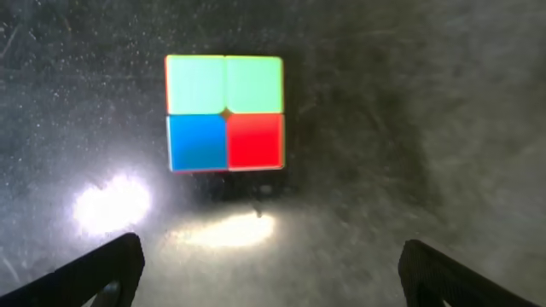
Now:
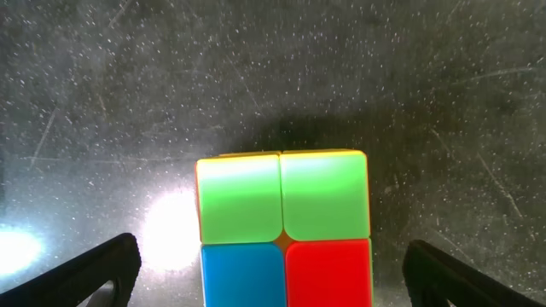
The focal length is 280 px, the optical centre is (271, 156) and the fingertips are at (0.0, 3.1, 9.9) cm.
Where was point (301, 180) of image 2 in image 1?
[239, 74]
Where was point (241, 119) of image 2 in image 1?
[193, 49]
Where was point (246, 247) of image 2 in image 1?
[200, 117]
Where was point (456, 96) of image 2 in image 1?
[349, 46]
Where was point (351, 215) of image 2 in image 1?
[271, 97]
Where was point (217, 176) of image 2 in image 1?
[180, 67]
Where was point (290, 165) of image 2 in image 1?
[232, 64]
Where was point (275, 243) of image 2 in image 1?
[220, 115]
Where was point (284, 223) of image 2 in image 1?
[227, 101]
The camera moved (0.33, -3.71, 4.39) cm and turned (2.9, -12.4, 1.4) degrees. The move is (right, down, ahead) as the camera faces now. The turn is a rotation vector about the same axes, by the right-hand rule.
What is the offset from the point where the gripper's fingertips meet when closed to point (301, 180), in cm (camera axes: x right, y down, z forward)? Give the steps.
Same point in image 1: (239, 74)
Lens distortion: small
Corrected for the turn = (239, 74) rotated by (-2.9, 12.4, -1.4) degrees = (298, 89)
Parallax in y = 89 − 180 = -91 px
Pixels from centre = 89 − 156 = -67 px
Depth = (focal length × move down − pixels from centre × move ahead) ÷ parallax = (280 × (-3.71) − (-67) × 4.39) ÷ (-91) = (-1038.8 − (-294.13)) ÷ (-91) = -744.67 ÷ (-91) = 8.2 cm
Right of the camera = (x − centre x) × depth ÷ focal length = (301 − 271) × 8.2 ÷ 280 = 0.9 cm
Down from the camera = (y − centre y) × depth ÷ focal length = (180 − 156) × 8.2 ÷ 280 = 0.7 cm
Offset = (right, down, depth) − fingertips = (0.9, 0.7, 8.2) − (0.0, 3.1, 9.9) = (0.9, -2.4, -1.7) cm
If I closed now, would that point be between the fingertips? no
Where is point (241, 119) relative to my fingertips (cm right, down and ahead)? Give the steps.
Same point in image 1: (193, 49)
Lens distortion: small
Corrected for the turn = (193, 49) rotated by (-2.9, 12.4, -1.4) degrees = (254, 70)
Parallax in y = 70 − 119 = -49 px
Pixels from centre = 70 − 156 = -86 px
Depth = (focal length × move down − pixels from centre × move ahead) ÷ parallax = (280 × (-3.71) − (-86) × 4.39) ÷ (-49) = (-1038.8 − (-377.54)) ÷ (-49) = -661.26 ÷ (-49) = 13.5 cm
Right of the camera = (x − centre x) × depth ÷ focal length = (241 − 271) × 13.5 ÷ 280 = -1.4 cm
Down from the camera = (y − centre y) × depth ÷ focal length = (119 − 156) × 13.5 ÷ 280 = -1.8 cm
Offset = (right, down, depth) − fingertips = (-1.4, -1.8, 13.5) − (0.0, 3.1, 9.9) = (-1.4, -4.9, 3.6) cm
If I closed now, would that point be between the fingertips? no
